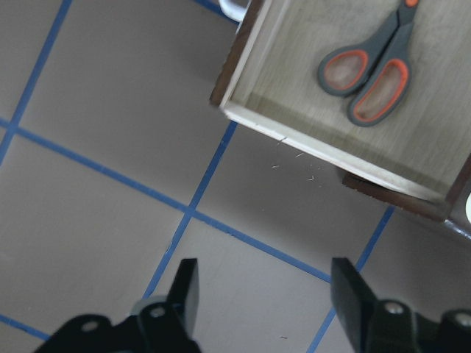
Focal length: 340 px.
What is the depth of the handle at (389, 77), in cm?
30.3
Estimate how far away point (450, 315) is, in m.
0.101
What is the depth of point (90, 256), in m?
0.428
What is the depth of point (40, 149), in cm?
40.7
